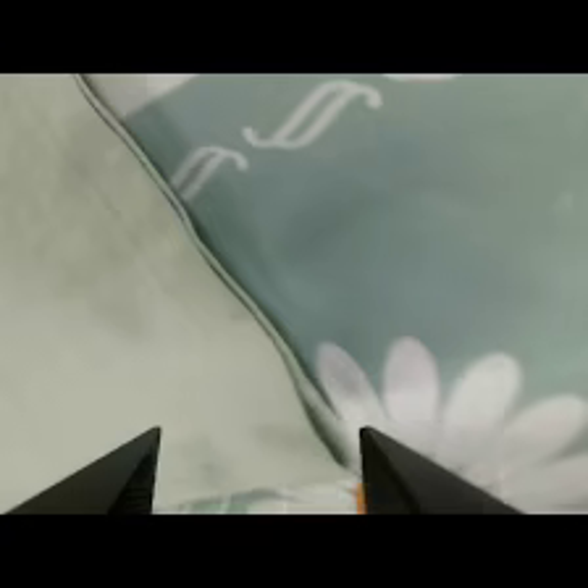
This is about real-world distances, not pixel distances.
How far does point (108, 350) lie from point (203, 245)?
0.211 ft

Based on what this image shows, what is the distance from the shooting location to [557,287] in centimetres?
15.5

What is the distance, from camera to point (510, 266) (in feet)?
0.512

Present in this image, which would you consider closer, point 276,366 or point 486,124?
point 486,124

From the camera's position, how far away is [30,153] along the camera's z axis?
187 mm

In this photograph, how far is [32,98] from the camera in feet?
0.579

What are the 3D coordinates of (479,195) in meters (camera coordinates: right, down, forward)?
(0.055, -0.033, 0.149)

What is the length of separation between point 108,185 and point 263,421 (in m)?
0.096

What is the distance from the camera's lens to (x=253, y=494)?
0.780ft

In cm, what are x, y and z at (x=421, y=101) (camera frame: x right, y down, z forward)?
(3.9, -5.3, 14.2)

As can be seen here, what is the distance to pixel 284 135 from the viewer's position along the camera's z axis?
158 mm

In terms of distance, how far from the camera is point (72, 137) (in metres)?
0.179

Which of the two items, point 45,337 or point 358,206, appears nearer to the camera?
point 358,206

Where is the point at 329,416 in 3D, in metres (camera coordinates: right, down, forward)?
(0.025, 0.030, 0.204)

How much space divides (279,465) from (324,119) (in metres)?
0.128

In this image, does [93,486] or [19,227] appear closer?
[93,486]

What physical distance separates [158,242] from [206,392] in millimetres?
59

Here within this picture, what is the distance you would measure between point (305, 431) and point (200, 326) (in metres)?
0.052

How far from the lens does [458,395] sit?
7.18 inches

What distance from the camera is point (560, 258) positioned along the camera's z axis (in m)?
0.151
